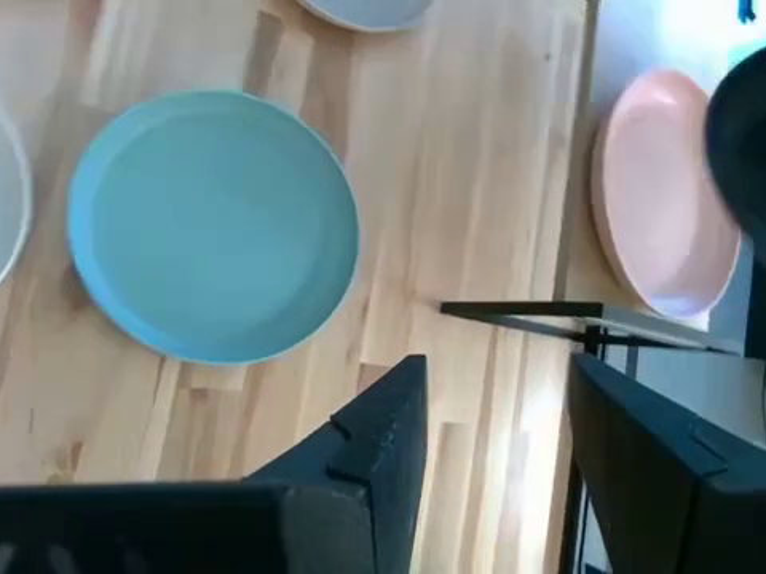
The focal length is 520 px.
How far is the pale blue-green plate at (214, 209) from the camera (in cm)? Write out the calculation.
Physical size: about 18.4 cm
Opposite edges: (213, 93), (213, 362)
Size in the image = 362 - 93 = 269 px
Depth = focal length * physical size / size in the image = 520 * 18.4 / 269 = 35.6 cm
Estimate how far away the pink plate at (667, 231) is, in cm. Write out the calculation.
Physical size: about 18.7 cm
Opposite edges: (632, 83), (689, 315)
Size in the image = sqrt((689 - 632)^2 + (315 - 83)^2) = 239 px
Depth = focal length * physical size / size in the image = 520 * 18.7 / 239 = 40.7 cm
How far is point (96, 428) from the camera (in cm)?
31.6
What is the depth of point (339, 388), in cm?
41.3
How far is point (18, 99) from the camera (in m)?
0.30
